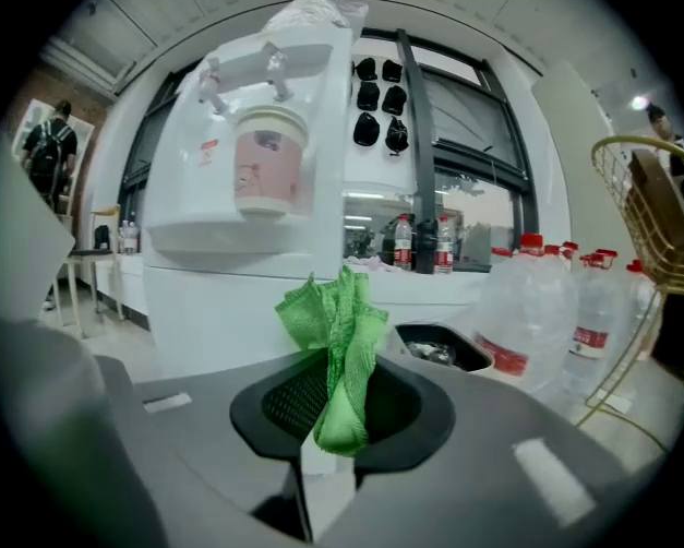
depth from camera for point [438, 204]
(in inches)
About 31 in.
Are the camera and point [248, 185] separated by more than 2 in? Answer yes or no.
Yes.
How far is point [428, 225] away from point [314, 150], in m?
About 0.50 m.
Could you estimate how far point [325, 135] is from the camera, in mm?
About 140 mm.
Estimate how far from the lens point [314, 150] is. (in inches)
About 5 in.
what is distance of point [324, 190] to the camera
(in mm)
About 145 mm.
